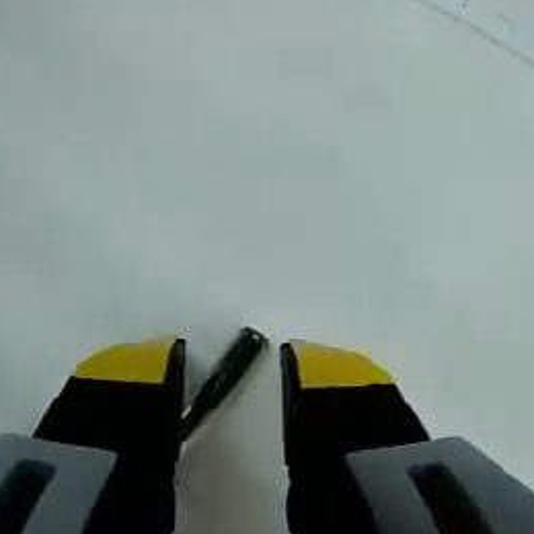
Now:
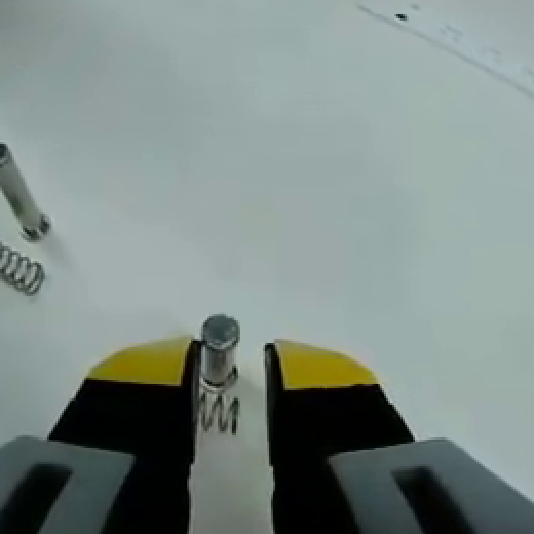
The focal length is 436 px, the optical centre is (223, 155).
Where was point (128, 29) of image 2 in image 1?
[57, 0]
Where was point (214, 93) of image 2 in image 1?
[149, 80]
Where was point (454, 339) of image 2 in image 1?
[448, 429]
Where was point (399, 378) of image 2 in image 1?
hidden
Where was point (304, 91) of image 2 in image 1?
[268, 75]
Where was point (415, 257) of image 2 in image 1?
[406, 317]
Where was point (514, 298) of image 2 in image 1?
[529, 365]
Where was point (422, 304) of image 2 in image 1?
[409, 385]
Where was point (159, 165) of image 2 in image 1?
[67, 185]
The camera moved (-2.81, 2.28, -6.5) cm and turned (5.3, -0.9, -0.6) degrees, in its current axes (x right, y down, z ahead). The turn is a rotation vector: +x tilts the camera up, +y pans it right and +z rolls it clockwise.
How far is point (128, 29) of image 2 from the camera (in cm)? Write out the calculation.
Same point in image 1: (57, 0)
Lens distortion: too large to triangulate
Depth: about 33.6 cm
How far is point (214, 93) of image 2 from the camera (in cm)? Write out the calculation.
Same point in image 1: (149, 80)
Lens distortion: small
Without the rotation = (149, 80) rotated by (-5.3, 0.9, 0.6) degrees = (157, 120)
Disparity in x = 157 - 214 = -57 px
Pixels from centre = 157 - 223 = -66 px
Depth = (focal length * move right - pixels from centre * move ahead) / disparity = (436 * (-2.81) - (-66) * (-6.5)) / (-57) = (-1225.16 - 429) / (-57) = -1654.16 / (-57) = 29.0 cm
